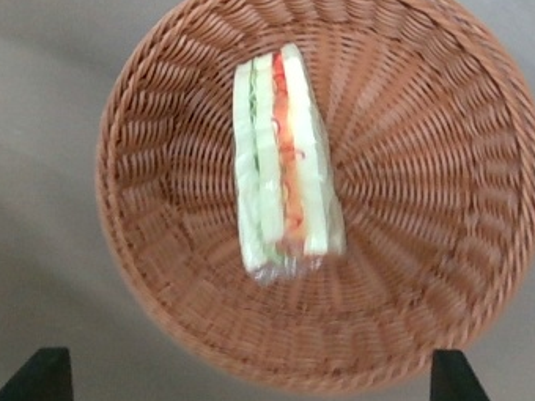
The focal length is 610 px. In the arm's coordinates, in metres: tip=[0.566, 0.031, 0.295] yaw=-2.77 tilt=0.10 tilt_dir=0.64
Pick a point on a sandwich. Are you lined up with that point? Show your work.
Sandwich: pixel (287, 161)
Where the gripper would land: (307, 195)
Offset right in the image ≈ -0.013 m
Offset up in the image ≈ 0.016 m
Image right, in the arm's axes = (cos(yaw), sin(yaw)) = (cos(-2.77), sin(-2.77)) = (-0.932, -0.363)
Image up, in the arm's axes = (-sin(yaw), cos(yaw)) = (0.363, -0.932)
Move = offset right · image right + offset up · image up = -0.013 · (-0.932, -0.363) + 0.016 · (0.363, -0.932) = (0.018, -0.010) m
Goal = tip + move = (0.566, 0.031) + (0.018, -0.010) = (0.584, 0.021) m
Length of the move = √(0.018² + (-0.010)²) = 0.021 m
Lined up (within 0.02 m)? 0.021 ≥ 0.02, so no
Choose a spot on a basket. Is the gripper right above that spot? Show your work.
Basket: pixel (455, 170)
Where the gripper would land: (307, 195)
Offset right in the image ≈ 0.095 m
Offset up in the image ≈ -0.006 m (measured parallel to the ground, though from here the point appears above the landing spot)
Image right, in the arm's axes = (cos(yaw), sin(yaw)) = (cos(-2.77), sin(-2.77)) = (-0.932, -0.363)
Image up, in the arm's axes = (-sin(yaw), cos(yaw)) = (0.363, -0.932)
Move = offset right · image right + offset up · image up = 0.095 · (-0.932, -0.363) + (-0.006) · (0.363, -0.932) = (-0.091, -0.029) m
Goal = tip + move = (0.566, 0.031) + (-0.091, -0.029) = (0.475, 0.002) m
Length of the move = √((-0.091)² + (-0.029)²) = 0.096 m
Lined up (within 0.02 m)? 0.096 ≥ 0.02, so no
